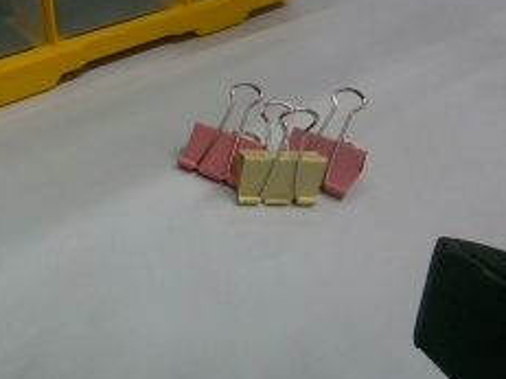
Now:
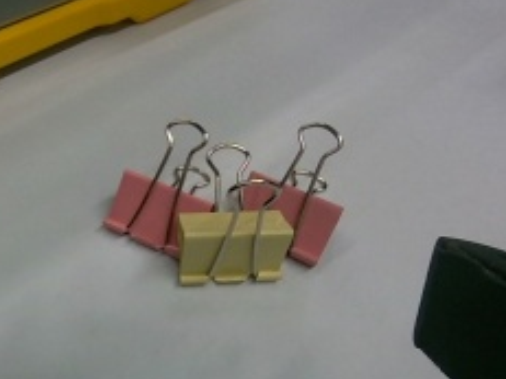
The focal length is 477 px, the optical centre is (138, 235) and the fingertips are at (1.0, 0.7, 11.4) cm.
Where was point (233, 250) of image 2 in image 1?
[280, 175]
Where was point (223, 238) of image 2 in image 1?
[273, 162]
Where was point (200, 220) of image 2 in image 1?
[256, 150]
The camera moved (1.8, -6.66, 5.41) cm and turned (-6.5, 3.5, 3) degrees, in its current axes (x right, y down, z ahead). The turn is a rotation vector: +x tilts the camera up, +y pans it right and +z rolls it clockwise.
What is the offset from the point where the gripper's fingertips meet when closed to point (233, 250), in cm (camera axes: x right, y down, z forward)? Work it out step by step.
In image 1: (280, 175)
Lens distortion: small
Corrected for the turn = (280, 175) rotated by (6.5, -3.5, -3) degrees = (247, 114)
Shift in y = 114 - 250 = -136 px
Pixels from centre = 114 - 235 = -121 px
Depth = (focal length * move down - pixels from centre * move ahead) / shift = (477 * (-6.66) - (-121) * 5.41) / (-136) = (-3176.82 - (-654.61)) / (-136) = -2522.21 / (-136) = 18.5 cm
Right of the camera = (x - centre x) * depth / focal length = (233 - 138) * 18.5 / 477 = 3.7 cm
Down from the camera = (y - centre y) * depth / focal length = (250 - 235) * 18.5 / 477 = 0.6 cm
From the fingertips = (right, down, depth) - fingertips = (3.7, 0.6, 18.5) - (1.0, 0.7, 11.4) = (2.7, -0.1, 7.1) cm
Would closing now pinch that exact spot? no
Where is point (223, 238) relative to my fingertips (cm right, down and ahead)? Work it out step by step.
In image 1: (273, 162)
Lens distortion: small
Corrected for the turn = (273, 162) rotated by (6.5, -3.5, -3) degrees = (240, 101)
Shift in y = 101 - 238 = -137 px
Pixels from centre = 101 - 235 = -134 px
Depth = (focal length * move down - pixels from centre * move ahead) / shift = (477 * (-6.66) - (-134) * 5.41) / (-137) = (-3176.82 - (-724.94)) / (-137) = -2451.88 / (-137) = 17.9 cm
Right of the camera = (x - centre x) * depth / focal length = (223 - 138) * 17.9 / 477 = 3.2 cm
Down from the camera = (y - centre y) * depth / focal length = (238 - 235) * 17.9 / 477 = 0.1 cm
From the fingertips = (right, down, depth) - fingertips = (3.2, 0.1, 17.9) - (1.0, 0.7, 11.4) = (2.2, -0.6, 6.5) cm
Would closing now pinch that exact spot? no
